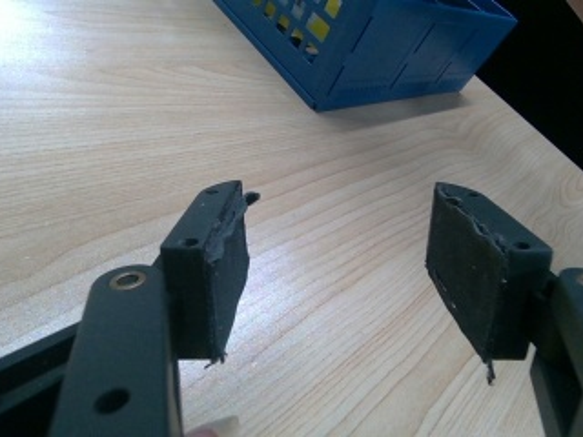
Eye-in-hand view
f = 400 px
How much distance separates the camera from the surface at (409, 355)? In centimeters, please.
18.9 cm.
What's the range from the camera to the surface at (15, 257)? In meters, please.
0.150 m.
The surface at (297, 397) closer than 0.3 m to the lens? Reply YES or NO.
YES.
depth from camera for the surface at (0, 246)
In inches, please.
5.9 in.
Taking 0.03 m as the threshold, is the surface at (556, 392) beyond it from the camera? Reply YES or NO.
YES.
